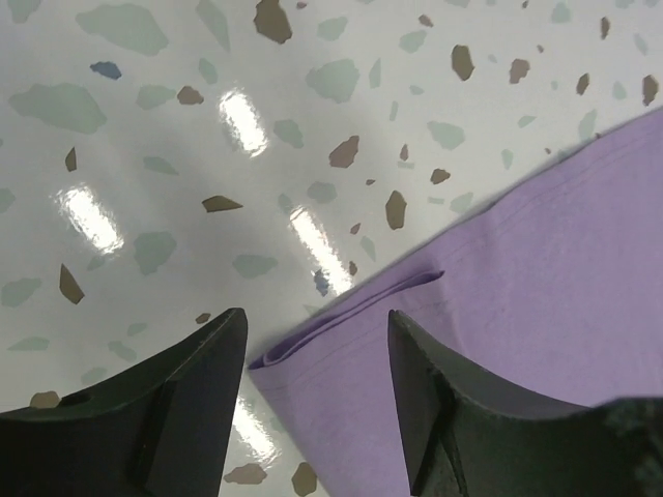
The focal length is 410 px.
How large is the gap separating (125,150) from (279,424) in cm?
15.8

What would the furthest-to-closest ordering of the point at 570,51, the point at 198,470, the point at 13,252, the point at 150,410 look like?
the point at 570,51 > the point at 13,252 > the point at 198,470 > the point at 150,410

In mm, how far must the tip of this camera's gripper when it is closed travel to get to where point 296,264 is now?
67

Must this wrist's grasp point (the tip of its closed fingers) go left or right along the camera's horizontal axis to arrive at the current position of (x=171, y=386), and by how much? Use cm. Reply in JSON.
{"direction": "left", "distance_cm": 2.5}

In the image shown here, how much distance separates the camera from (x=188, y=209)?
0.630 ft

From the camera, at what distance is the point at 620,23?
0.256 meters

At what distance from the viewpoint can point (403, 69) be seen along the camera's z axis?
21.6cm

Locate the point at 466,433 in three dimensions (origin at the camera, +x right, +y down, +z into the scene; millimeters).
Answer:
(20, 29, 63)

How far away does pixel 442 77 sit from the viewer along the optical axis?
223 mm

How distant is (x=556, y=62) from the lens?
245 millimetres

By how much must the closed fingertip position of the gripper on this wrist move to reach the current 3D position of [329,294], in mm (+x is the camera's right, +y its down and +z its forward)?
(4, -1, 71)

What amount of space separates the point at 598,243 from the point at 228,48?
0.854 ft

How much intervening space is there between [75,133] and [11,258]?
6.1 cm

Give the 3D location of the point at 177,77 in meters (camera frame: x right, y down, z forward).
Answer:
(-0.074, -0.080, 0.184)

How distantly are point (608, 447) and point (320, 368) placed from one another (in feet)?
0.640

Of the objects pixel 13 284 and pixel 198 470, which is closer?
pixel 198 470

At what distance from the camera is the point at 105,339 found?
0.616ft

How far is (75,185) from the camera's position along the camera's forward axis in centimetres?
17.7

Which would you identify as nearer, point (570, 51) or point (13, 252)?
point (13, 252)

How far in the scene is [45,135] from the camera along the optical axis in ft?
0.561

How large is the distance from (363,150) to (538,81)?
0.401ft

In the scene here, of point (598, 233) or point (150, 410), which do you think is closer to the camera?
point (150, 410)

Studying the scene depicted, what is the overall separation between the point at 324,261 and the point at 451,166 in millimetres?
92

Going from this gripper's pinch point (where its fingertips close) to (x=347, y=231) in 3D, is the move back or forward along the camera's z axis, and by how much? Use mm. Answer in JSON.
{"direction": "forward", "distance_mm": 69}

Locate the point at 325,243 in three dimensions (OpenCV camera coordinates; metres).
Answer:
(-0.007, -0.004, 0.215)

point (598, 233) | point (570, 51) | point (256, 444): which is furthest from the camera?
point (598, 233)

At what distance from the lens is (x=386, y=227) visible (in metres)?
0.224
